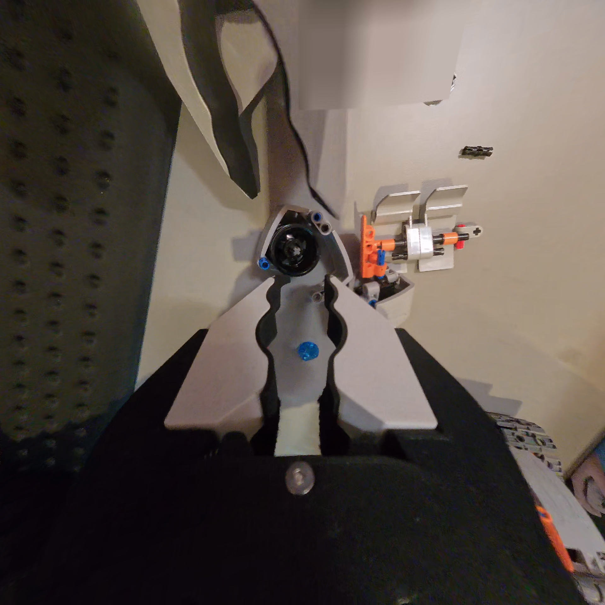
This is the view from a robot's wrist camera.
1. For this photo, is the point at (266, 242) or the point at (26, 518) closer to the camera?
The point at (266, 242).
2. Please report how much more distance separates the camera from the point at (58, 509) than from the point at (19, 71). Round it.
Approximately 7cm.
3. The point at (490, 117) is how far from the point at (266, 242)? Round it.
Approximately 16cm.
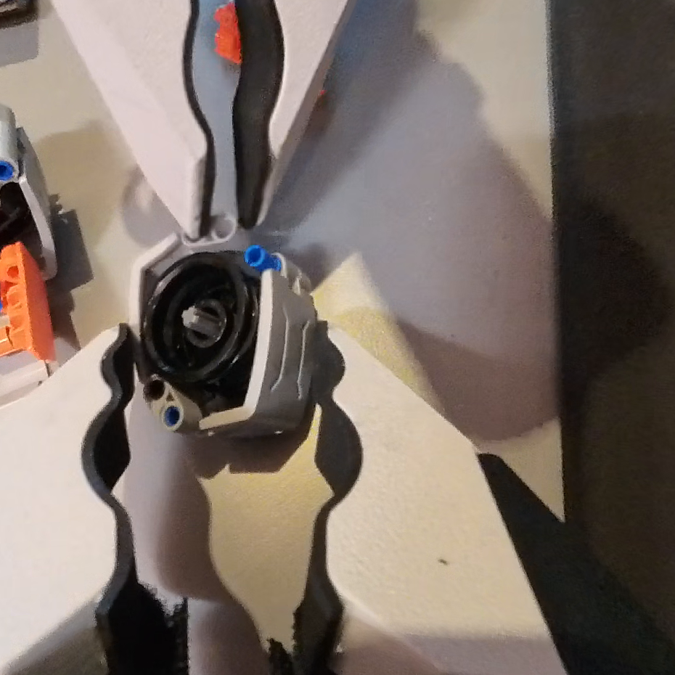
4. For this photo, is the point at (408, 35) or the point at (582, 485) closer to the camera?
The point at (582, 485).
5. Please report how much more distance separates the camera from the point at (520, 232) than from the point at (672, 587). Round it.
Approximately 4cm.
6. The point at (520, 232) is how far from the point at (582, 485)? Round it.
Approximately 7cm.
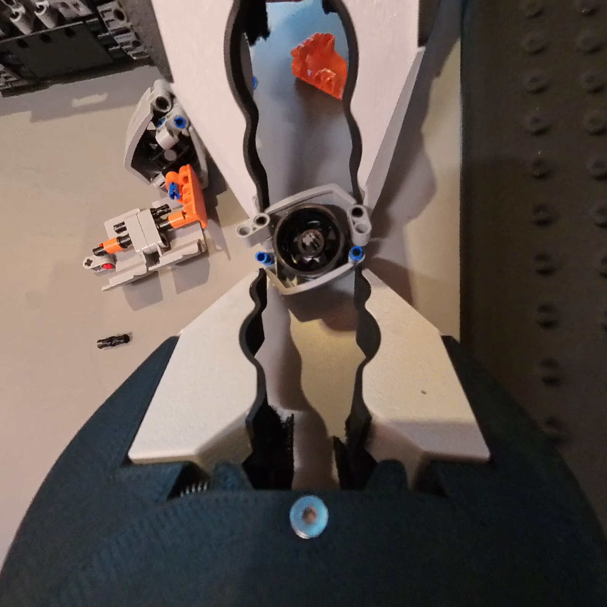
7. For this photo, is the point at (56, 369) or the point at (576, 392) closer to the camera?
The point at (576, 392).
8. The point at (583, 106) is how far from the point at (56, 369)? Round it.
Approximately 30cm.
